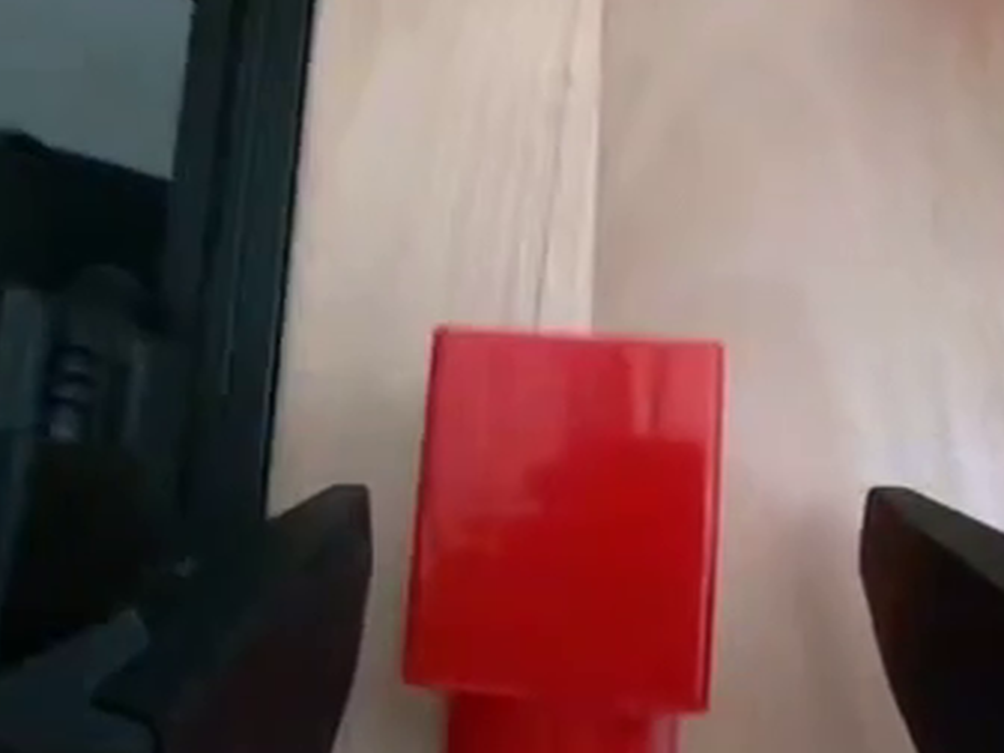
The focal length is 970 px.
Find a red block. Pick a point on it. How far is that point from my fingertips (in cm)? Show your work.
Where the fingertips would meet: pixel (619, 519), depth ~ 10.9 cm
Red block: pixel (566, 572), depth ~ 9.5 cm
Ahead = object depth - fingertip depth = 9.5 - 10.9 = -1.4 cm
Right of the fingertips ~ -0.7 cm
Down from the fingertips ~ 0.3 cm
Total distance = sqrt(ahead**2 + right**2 + down**2) = sqrt((-1.4)**2 + (-0.7)**2 + 0.3**2) = 1.6 cm
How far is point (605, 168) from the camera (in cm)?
13.9
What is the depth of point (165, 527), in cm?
12.7
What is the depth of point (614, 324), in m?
0.134
